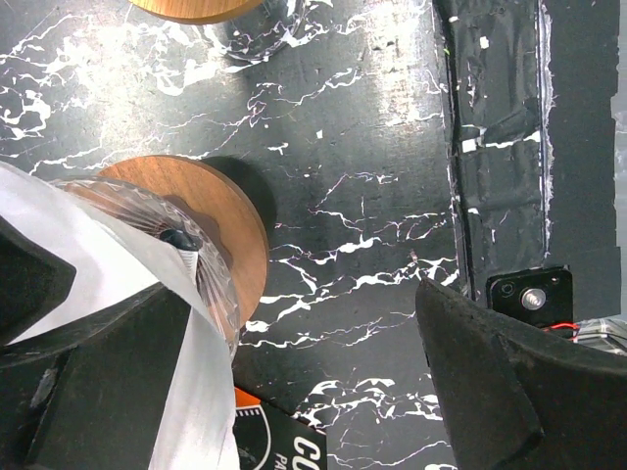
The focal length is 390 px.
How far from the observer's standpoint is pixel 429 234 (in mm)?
324

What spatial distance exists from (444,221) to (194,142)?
0.708 feet

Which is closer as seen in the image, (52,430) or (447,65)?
(52,430)

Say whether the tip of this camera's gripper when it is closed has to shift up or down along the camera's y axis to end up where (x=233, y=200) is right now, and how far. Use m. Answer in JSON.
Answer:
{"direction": "up", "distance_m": 0.036}

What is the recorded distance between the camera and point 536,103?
0.967 ft

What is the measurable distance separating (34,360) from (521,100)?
0.34 metres

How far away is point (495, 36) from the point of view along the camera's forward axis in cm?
28.4

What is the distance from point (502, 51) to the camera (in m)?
0.29

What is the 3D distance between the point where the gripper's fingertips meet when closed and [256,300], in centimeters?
4.9

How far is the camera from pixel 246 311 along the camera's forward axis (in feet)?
0.63

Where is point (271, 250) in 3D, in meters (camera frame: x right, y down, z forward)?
(-0.030, 0.011, 0.332)

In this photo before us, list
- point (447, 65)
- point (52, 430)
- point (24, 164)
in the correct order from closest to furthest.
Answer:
1. point (52, 430)
2. point (447, 65)
3. point (24, 164)

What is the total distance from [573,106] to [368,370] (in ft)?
0.91

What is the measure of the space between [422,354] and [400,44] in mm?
265

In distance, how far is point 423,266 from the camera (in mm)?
332

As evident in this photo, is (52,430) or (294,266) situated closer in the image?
(52,430)

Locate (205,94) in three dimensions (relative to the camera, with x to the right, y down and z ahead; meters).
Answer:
(-0.079, -0.112, 0.300)

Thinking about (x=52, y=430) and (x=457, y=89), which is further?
(x=457, y=89)

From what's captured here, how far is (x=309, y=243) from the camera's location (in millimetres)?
329

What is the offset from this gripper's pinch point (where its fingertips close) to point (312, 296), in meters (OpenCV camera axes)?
(0.007, 0.033, 0.193)

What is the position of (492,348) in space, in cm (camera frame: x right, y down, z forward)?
(4.3, 2.5, 8.8)

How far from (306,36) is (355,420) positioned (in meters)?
0.35

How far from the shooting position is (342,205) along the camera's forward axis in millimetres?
320

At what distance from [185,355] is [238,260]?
0.169ft

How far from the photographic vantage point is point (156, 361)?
11.7 centimetres

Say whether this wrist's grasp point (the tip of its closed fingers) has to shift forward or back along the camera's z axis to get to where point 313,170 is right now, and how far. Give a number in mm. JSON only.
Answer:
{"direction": "forward", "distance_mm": 164}

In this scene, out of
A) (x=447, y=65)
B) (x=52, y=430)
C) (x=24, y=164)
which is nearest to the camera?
(x=52, y=430)
